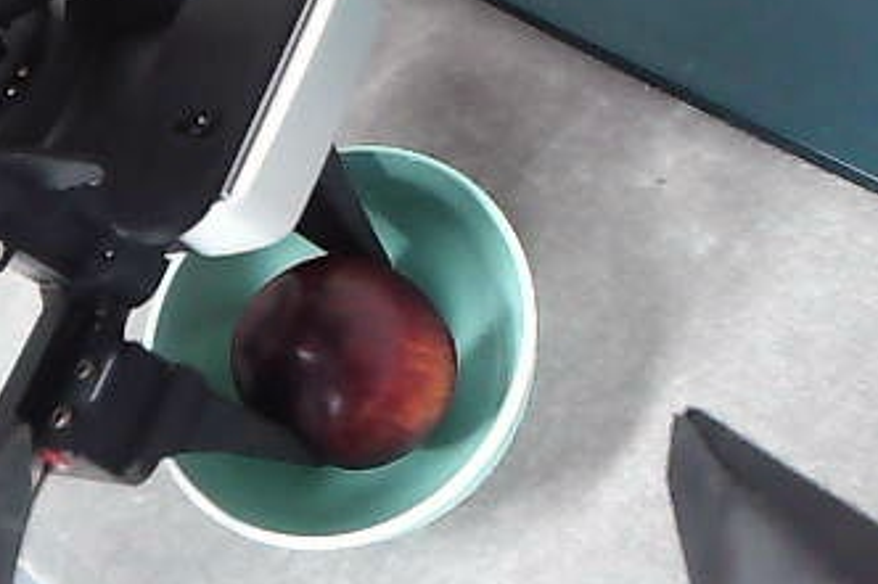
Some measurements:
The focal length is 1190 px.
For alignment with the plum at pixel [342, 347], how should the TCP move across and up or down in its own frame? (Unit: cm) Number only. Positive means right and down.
[-0.2, 7.8]
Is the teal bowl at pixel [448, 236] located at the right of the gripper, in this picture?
Yes.
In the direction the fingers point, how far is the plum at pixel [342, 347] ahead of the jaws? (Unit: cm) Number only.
15.7
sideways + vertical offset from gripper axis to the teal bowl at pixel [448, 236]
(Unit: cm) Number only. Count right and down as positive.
[2.8, 6.8]
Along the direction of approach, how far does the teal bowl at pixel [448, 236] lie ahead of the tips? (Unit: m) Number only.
0.202
